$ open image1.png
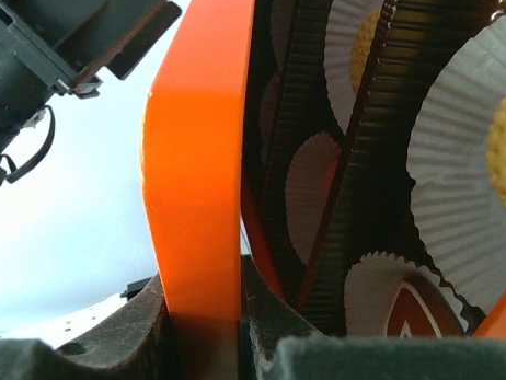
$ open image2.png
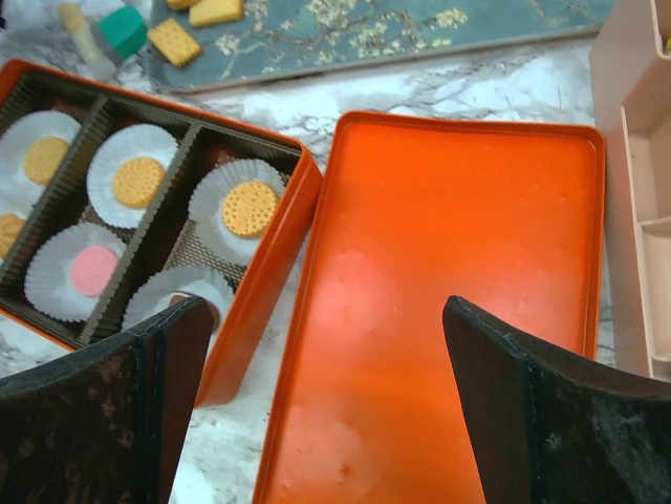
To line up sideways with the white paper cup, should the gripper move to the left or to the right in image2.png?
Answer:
left
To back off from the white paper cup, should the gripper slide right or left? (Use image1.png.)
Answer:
left
